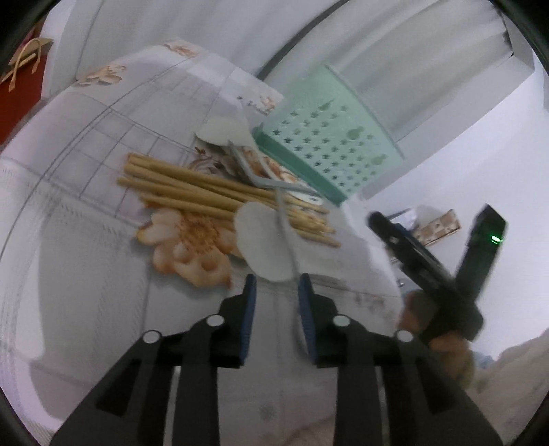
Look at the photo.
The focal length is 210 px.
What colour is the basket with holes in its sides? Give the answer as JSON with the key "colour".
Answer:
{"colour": "green"}
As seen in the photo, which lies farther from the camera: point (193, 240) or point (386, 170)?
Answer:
Point (386, 170)
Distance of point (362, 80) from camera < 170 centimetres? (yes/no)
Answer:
Yes
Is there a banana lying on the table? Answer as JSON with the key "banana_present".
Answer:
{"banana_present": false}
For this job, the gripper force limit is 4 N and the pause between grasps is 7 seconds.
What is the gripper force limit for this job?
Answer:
The gripper force limit is 4 N.
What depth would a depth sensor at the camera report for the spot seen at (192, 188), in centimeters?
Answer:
About 15.4 centimetres
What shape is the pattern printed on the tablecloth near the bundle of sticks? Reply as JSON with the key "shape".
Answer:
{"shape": "flower"}
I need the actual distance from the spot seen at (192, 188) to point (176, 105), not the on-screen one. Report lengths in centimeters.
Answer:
About 12.8 centimetres
